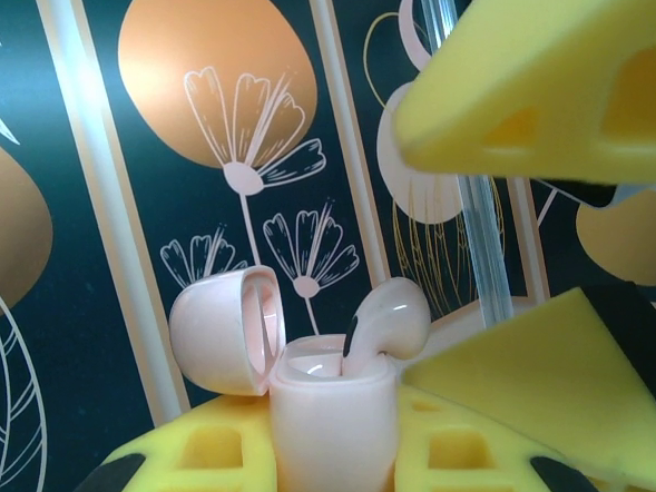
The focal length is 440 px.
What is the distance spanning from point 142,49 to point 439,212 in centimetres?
52.7

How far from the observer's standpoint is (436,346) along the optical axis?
766 millimetres

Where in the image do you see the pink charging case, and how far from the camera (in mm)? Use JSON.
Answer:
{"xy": [332, 422], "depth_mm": 68}

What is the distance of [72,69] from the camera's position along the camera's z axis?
46.6 centimetres

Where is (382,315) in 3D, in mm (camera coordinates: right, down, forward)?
(10, 13, 80)

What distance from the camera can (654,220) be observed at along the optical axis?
61.4 cm

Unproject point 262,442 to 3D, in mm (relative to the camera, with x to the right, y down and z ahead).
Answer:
(-11, 32, 73)

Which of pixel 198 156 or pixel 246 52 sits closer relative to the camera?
pixel 198 156

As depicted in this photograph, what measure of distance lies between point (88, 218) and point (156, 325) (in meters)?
0.138

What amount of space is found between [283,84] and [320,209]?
183 millimetres

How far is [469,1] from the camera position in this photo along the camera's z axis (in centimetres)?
75.3

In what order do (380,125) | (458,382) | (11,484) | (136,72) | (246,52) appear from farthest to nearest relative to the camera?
(380,125) → (246,52) → (136,72) → (11,484) → (458,382)

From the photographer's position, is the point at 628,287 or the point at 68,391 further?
the point at 68,391

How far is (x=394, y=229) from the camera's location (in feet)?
2.368

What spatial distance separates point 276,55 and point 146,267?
13.30 inches

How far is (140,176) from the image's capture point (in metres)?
0.500

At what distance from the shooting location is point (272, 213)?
23.39 inches

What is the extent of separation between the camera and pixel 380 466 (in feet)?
0.226
